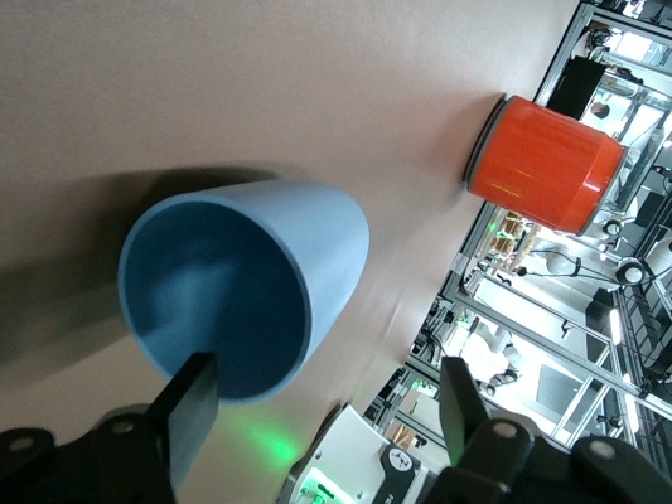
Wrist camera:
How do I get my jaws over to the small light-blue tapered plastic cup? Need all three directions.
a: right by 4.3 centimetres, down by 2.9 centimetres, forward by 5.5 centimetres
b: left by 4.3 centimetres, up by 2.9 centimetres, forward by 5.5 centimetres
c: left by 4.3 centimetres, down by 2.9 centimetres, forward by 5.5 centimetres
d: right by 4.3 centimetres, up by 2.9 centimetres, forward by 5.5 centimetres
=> b
